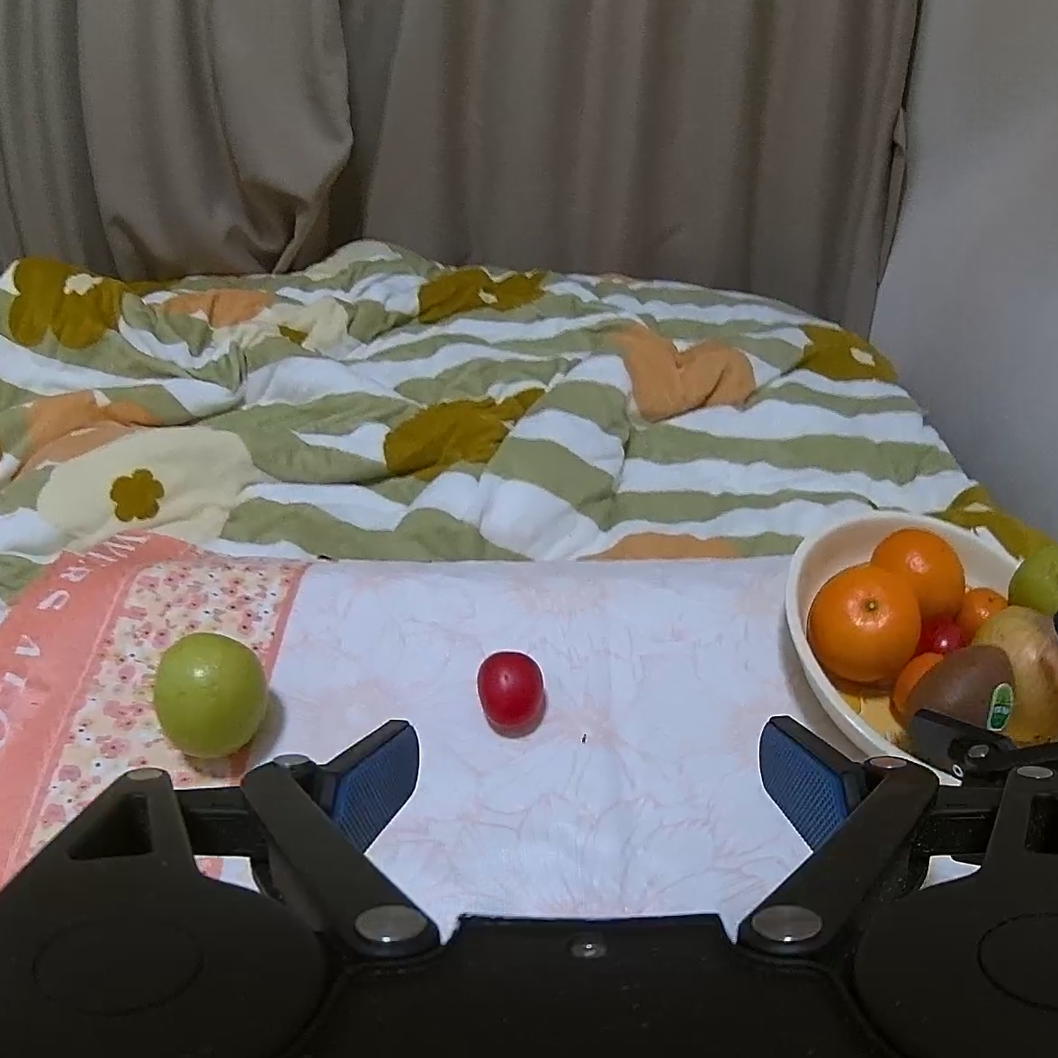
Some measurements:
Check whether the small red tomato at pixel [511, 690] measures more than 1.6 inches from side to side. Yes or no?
no

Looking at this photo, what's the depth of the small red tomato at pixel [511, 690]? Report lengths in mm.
around 291 millimetres

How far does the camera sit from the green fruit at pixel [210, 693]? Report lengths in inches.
around 9.7 inches

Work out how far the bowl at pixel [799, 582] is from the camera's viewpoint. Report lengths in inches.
around 13.3 inches

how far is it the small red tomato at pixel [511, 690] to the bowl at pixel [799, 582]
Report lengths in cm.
around 15.7 centimetres

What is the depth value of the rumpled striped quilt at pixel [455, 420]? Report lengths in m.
around 0.763 metres

